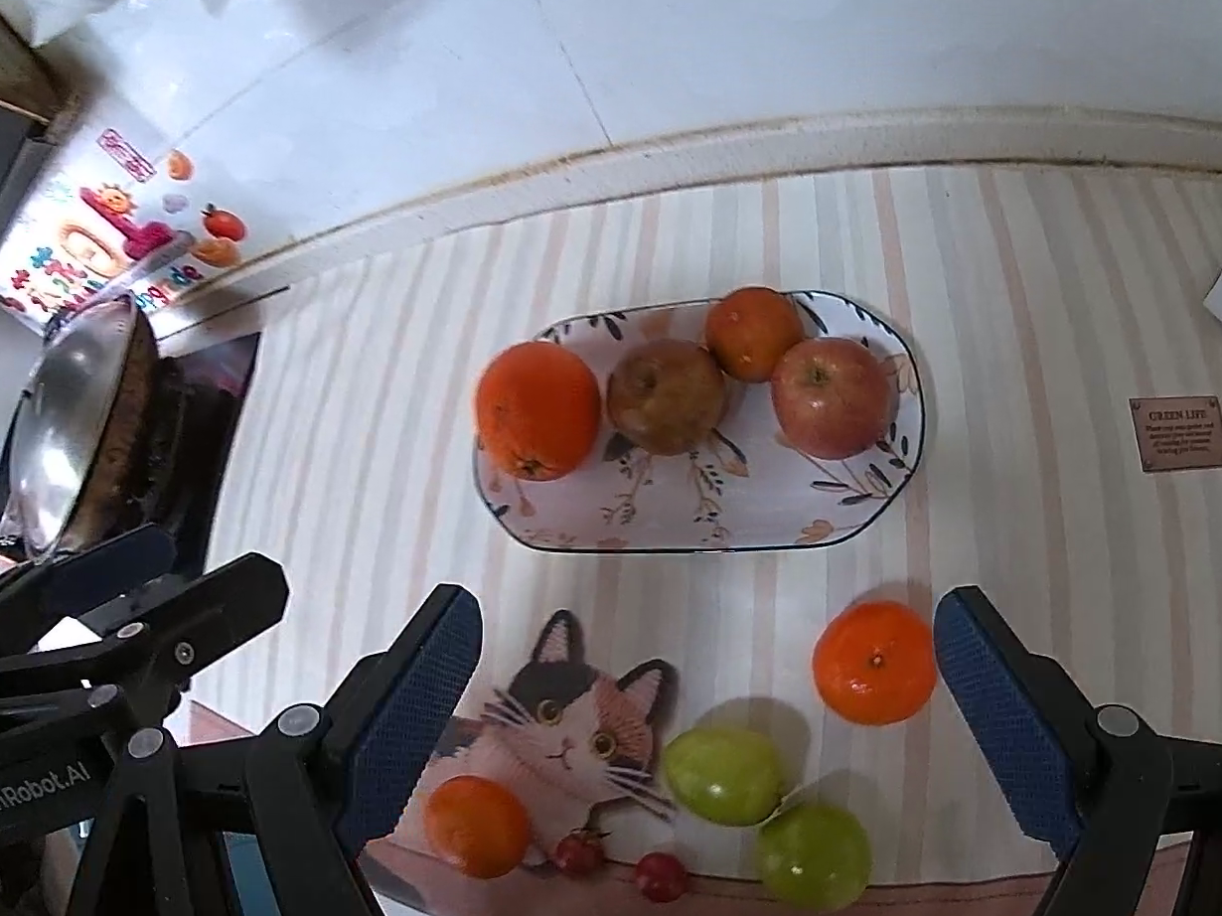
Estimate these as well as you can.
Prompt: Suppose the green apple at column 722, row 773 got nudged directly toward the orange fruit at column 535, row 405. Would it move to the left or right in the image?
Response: left

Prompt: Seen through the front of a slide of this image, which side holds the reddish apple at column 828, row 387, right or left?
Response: right

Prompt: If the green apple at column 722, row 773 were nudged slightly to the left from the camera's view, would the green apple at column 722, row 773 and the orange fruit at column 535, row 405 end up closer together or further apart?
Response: closer together

